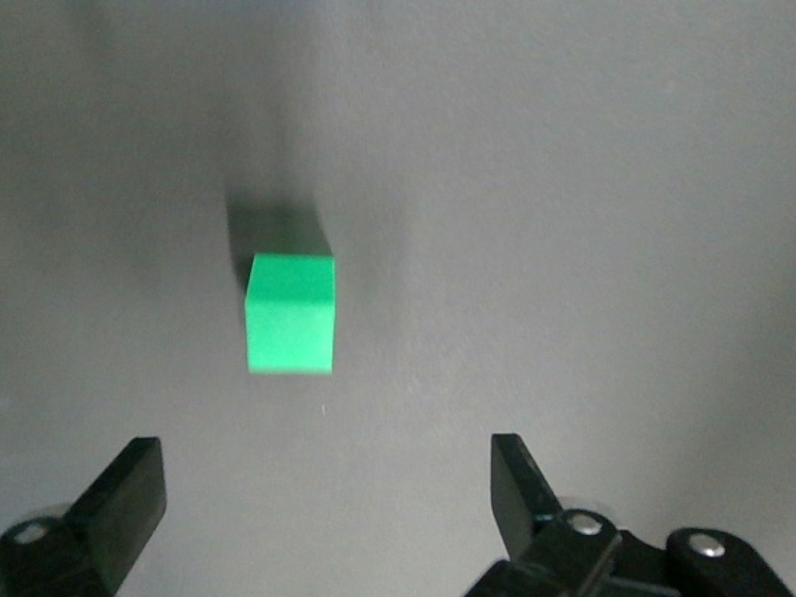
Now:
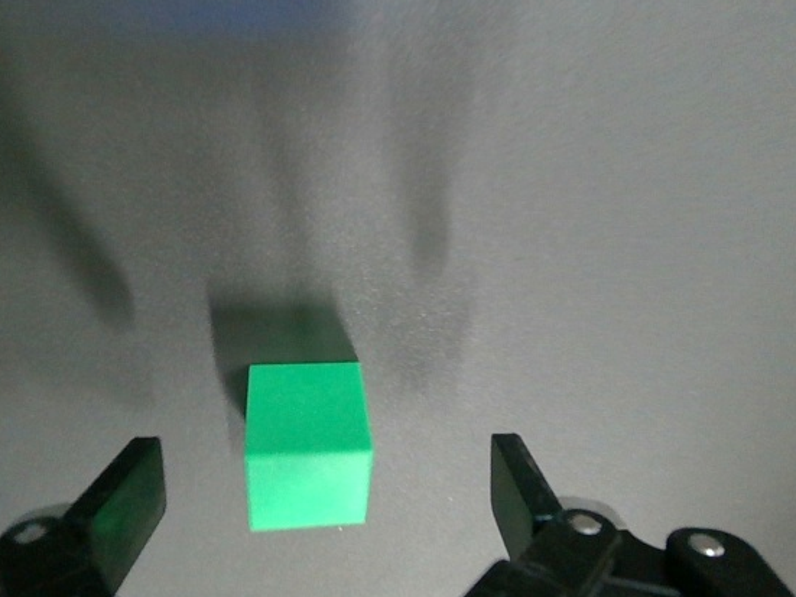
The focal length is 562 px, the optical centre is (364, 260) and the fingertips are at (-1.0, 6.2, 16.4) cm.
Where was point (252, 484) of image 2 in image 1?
[250, 328]
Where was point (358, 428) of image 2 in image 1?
[328, 292]
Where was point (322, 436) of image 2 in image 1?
[302, 294]
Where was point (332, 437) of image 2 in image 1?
[309, 295]
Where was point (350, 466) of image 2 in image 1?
[320, 316]
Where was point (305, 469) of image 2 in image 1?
[289, 316]
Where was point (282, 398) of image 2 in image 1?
[276, 278]
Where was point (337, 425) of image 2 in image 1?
[313, 290]
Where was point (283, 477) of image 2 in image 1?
[273, 323]
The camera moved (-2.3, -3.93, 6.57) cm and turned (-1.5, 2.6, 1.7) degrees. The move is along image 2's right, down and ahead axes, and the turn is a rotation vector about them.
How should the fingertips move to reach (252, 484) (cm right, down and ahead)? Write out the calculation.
In image 1: (250, 328)
Lens distortion: small
Without the rotation = (250, 328) rotated by (1.5, -2.6, -1.7) degrees = (225, 317)
Parallax in y = 317 - 484 = -167 px
Pixels from centre = 317 - 260 = 57 px
Depth = (focal length × move down - pixels from centre × move ahead) / parallax = (562 × (-3.93) - 57 × 6.57) / (-167) = (-2208.66 - 374.49) / (-167) = -2583.15 / (-167) = 15.5 cm
Right of the camera = (x - centre x) × depth / focal length = (252 - 364) × 15.5 / 562 = -3.1 cm
Down from the camera = (y - centre y) × depth / focal length = (484 - 260) × 15.5 / 562 = 6.2 cm
Offset = (right, down, depth) - fingertips = (-3.1, 6.2, 15.5) - (-1.0, 6.2, 16.4) = (-2.1, 0.0, -0.9) cm
Between the fingers? maybe
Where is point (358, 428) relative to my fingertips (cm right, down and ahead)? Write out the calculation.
In image 1: (328, 292)
Lens distortion: small
Without the rotation = (328, 292) rotated by (1.5, -2.6, -1.7) degrees = (303, 279)
Parallax in y = 279 - 428 = -149 px
Pixels from centre = 279 - 260 = 19 px
Depth = (focal length × move down - pixels from centre × move ahead) / parallax = (562 × (-3.93) - 19 × 6.57) / (-149) = (-2208.66 - 124.83) / (-149) = -2333.49 / (-149) = 15.7 cm
Right of the camera = (x - centre x) × depth / focal length = (358 - 364) × 15.7 / 562 = -0.2 cm
Down from the camera = (y - centre y) × depth / focal length = (428 - 260) × 15.7 / 562 = 4.7 cm
Offset = (right, down, depth) - fingertips = (-0.2, 4.7, 15.7) - (-1.0, 6.2, 16.4) = (0.8, -1.5, -0.7) cm
Between the fingers? maybe
